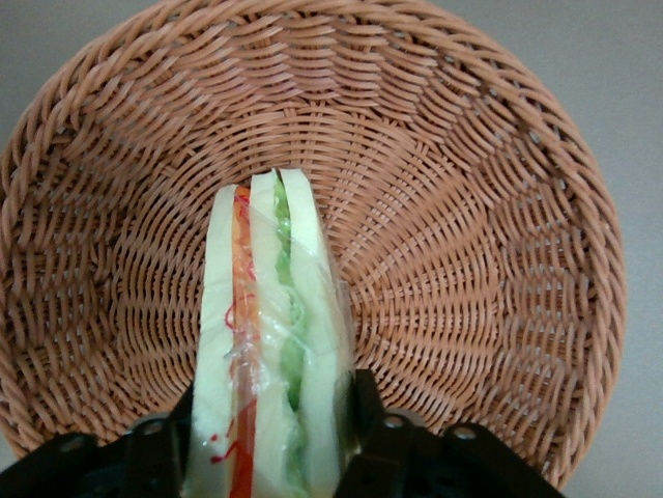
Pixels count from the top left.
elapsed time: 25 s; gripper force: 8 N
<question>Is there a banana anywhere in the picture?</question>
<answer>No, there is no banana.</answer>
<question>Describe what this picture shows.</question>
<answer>A robot gripper holds a plastic-wrapped sandwich with red and green fillings over a round woven wicker basket on a grey surface.</answer>
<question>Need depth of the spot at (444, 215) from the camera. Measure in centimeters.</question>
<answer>21.1</answer>
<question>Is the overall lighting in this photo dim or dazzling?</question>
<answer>Dim</answer>
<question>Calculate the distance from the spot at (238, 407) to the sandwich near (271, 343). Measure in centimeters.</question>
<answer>2.2</answer>
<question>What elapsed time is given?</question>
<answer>25 s</answer>
